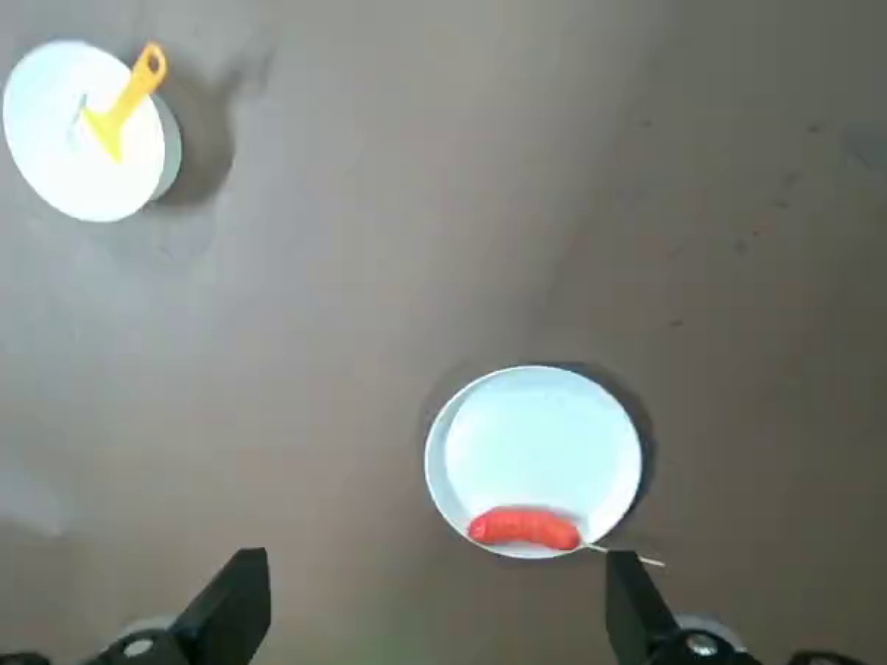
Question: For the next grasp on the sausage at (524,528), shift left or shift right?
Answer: Right

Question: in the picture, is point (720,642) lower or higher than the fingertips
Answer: Lower

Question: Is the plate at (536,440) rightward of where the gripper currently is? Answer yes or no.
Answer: Yes

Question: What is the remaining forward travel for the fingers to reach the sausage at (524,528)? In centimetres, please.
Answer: 32.7 centimetres

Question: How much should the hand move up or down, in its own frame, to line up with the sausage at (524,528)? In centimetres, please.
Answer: 13.5 centimetres down

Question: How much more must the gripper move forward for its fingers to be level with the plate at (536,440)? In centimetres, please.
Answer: 33.6 centimetres

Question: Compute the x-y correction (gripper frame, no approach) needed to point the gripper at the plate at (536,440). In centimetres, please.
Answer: 6.2 centimetres right; 5.8 centimetres down

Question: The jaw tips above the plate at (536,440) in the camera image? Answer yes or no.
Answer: No

